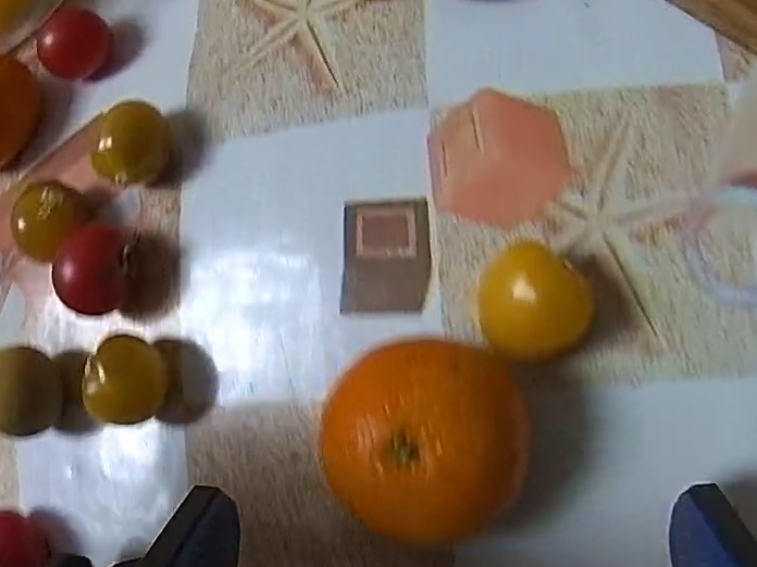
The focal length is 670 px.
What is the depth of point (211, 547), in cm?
10.4
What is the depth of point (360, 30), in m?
0.151
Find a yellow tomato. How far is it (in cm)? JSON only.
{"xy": [532, 302], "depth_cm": 12.1}
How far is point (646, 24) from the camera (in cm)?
13.6
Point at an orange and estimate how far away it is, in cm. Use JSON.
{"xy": [423, 435], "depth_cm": 10.8}
